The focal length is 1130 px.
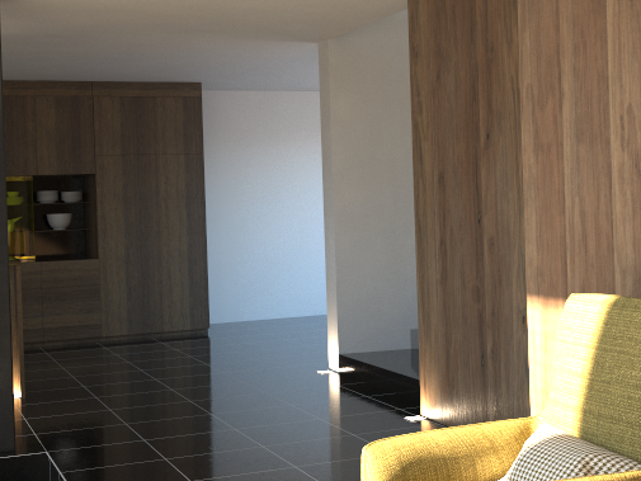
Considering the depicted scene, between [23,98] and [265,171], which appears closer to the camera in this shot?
[23,98]

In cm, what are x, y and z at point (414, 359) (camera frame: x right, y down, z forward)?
(72, 92, 866)

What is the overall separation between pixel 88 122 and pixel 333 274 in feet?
12.7

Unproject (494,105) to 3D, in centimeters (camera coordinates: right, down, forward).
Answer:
(96, -74, 615)

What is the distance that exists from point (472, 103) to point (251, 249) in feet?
23.5

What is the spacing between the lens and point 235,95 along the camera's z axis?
13.2 m

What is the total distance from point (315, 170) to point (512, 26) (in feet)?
25.3

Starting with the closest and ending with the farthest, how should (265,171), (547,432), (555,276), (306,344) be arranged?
1. (547,432)
2. (555,276)
3. (306,344)
4. (265,171)

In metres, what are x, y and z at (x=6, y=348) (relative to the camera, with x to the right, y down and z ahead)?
(-1.83, 0.63, 6.76)

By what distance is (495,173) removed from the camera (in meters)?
6.18

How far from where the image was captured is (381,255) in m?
9.19

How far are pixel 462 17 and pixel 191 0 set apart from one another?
1.78m

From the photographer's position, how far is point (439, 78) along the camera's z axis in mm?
6761

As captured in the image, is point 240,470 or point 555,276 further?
point 240,470

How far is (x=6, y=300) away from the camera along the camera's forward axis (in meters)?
6.75

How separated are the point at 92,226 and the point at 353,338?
4.10 meters

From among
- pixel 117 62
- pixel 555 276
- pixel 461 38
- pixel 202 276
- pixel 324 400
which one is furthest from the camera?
pixel 202 276

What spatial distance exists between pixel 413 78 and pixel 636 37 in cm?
353

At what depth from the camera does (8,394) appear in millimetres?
6768

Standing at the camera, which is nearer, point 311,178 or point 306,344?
point 306,344

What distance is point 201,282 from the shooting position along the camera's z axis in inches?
480

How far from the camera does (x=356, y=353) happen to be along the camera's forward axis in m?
9.14

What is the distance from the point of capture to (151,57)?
32.6 feet
